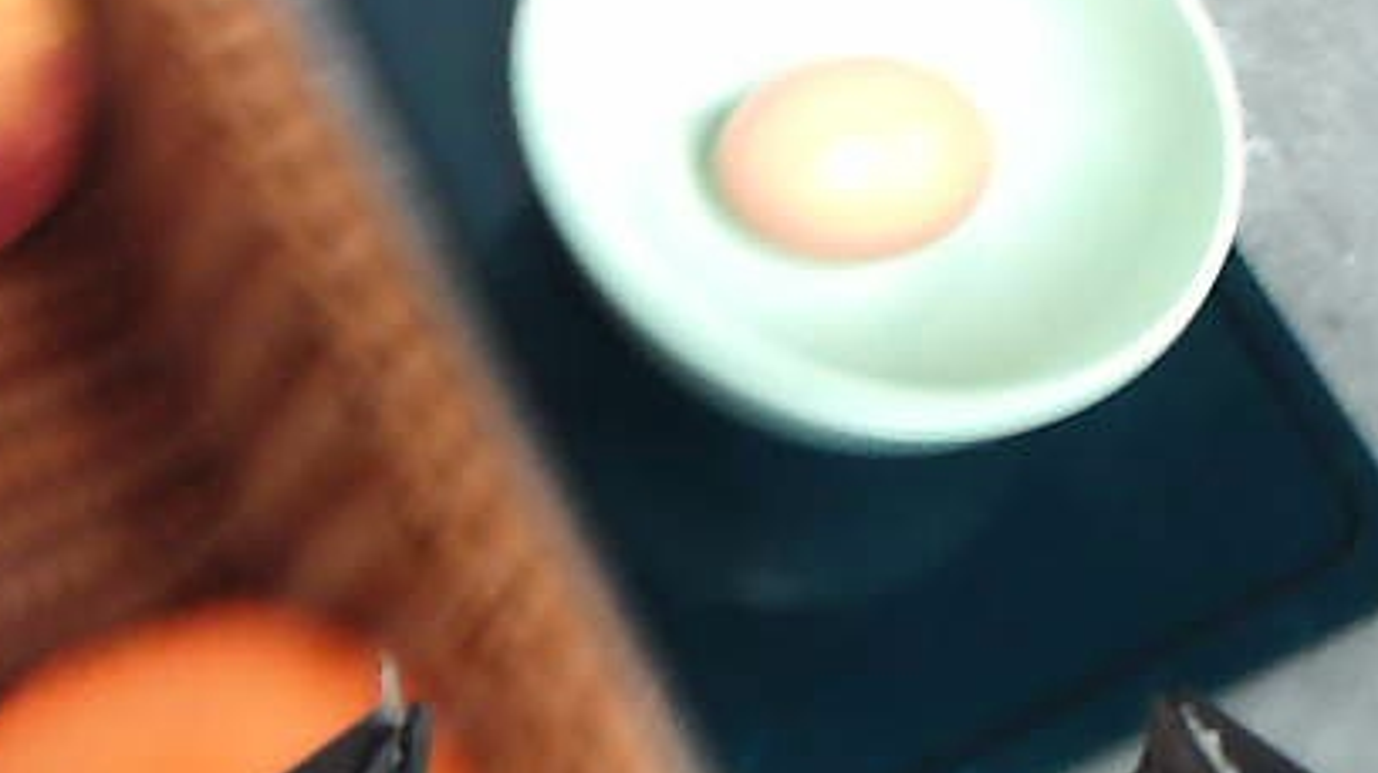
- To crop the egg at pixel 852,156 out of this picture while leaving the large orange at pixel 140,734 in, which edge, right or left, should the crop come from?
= right
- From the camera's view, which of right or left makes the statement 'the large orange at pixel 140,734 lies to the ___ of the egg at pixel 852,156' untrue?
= right
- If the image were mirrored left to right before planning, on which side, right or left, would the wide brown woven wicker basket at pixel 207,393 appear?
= right
